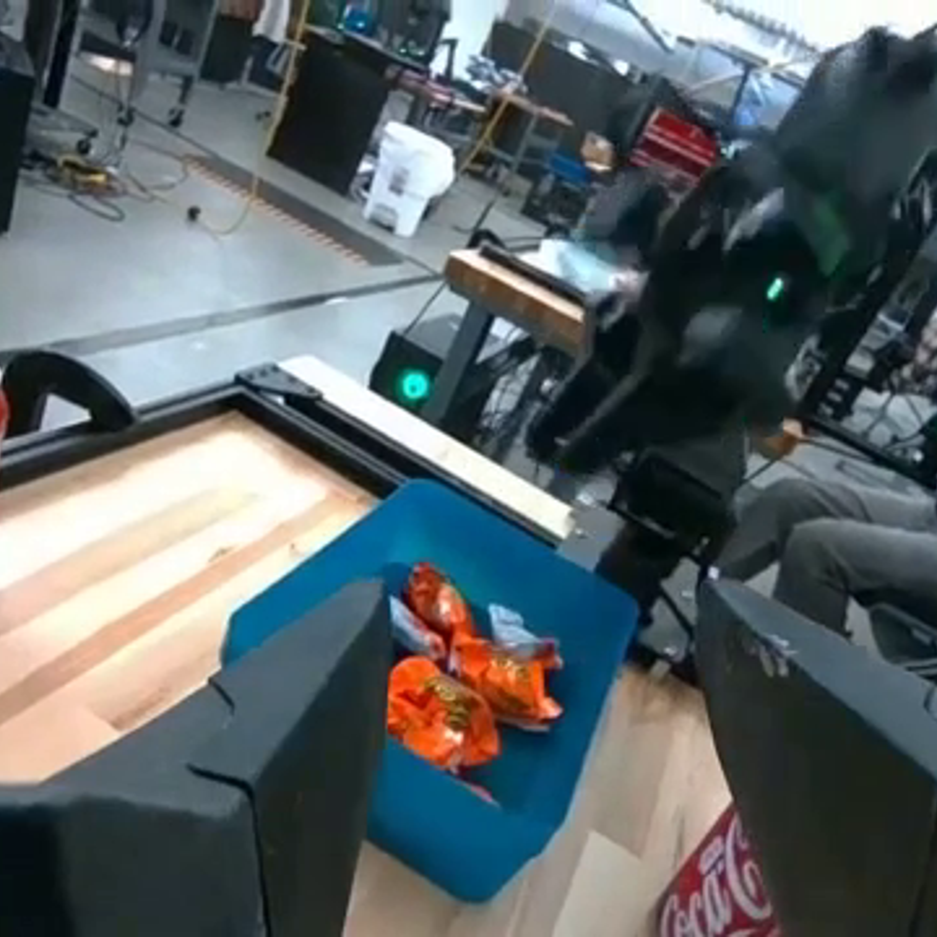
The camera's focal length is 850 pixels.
To be in line with the blue tray near x=461, y=841, the fingertips should slide 0.7 inches left.
The forward distance from the fingertips along the gripper's axis to the blue tray near x=461, y=841 is 8.2 inches.
As shown by the wrist cam, the gripper reaches the blue tray near x=461, y=841 in aim by moving down.
